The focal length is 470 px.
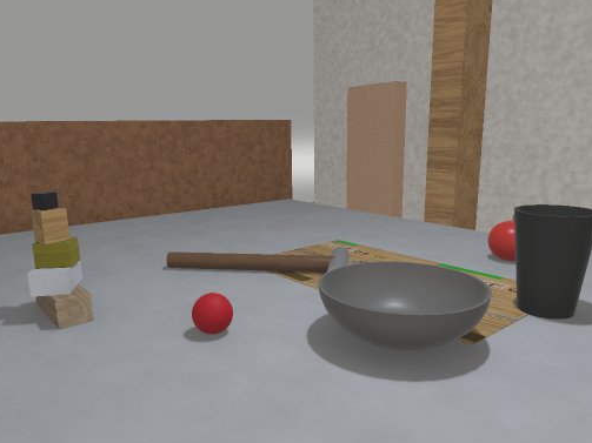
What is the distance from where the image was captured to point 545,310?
51.2 cm

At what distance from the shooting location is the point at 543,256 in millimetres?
500

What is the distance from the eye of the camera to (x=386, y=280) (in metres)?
0.541

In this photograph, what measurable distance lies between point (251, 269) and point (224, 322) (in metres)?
0.231

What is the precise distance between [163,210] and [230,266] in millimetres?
588

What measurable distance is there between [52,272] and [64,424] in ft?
0.723

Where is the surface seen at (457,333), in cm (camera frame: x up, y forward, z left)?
(-9.6, 40.4, -13.8)

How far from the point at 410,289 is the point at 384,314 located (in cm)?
15.2

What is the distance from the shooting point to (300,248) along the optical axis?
0.835 metres

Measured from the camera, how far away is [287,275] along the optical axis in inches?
26.64

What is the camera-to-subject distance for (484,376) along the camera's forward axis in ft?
1.294

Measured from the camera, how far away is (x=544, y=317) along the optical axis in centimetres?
51.5

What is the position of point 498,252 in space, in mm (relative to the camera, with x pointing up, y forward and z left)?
(-47, 727, -308)

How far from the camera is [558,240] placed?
19.22 inches

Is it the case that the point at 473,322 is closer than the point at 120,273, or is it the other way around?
the point at 473,322

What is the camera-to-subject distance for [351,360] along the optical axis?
16.68 inches

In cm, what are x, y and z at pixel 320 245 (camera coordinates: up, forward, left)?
(-4.3, 85.9, -4.5)

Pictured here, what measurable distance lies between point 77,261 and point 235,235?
0.436m

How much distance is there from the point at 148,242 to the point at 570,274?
0.699m
